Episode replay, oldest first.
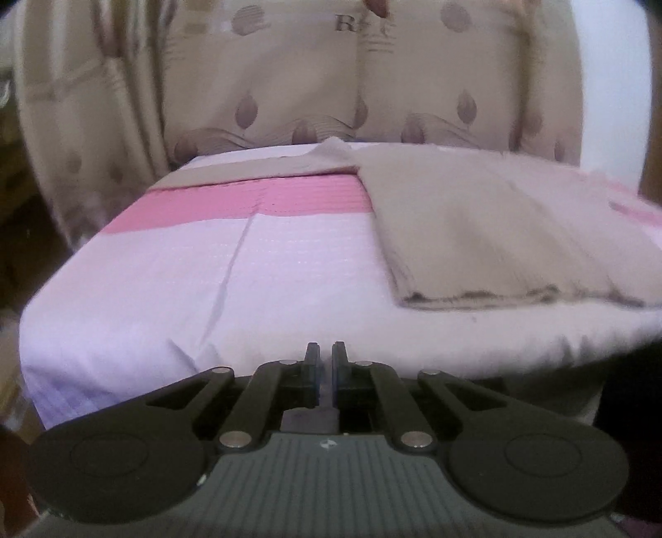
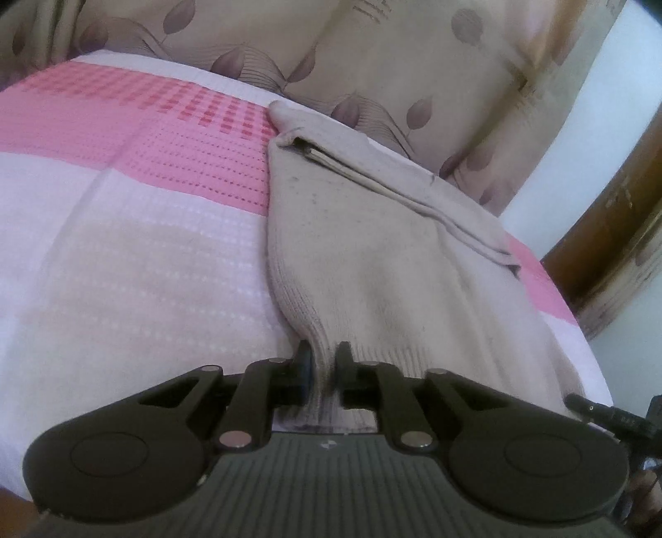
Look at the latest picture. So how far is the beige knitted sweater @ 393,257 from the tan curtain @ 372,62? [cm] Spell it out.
Forty-four centimetres.
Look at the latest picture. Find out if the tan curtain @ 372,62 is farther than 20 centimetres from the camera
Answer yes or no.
Yes.
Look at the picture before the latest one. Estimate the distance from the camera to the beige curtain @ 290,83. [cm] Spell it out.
Fifty-eight centimetres.
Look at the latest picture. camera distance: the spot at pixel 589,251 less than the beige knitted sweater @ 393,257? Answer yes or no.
No.
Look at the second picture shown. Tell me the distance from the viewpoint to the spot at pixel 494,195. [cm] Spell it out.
Seventy-four centimetres.
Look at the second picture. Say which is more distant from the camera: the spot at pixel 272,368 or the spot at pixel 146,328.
The spot at pixel 146,328.
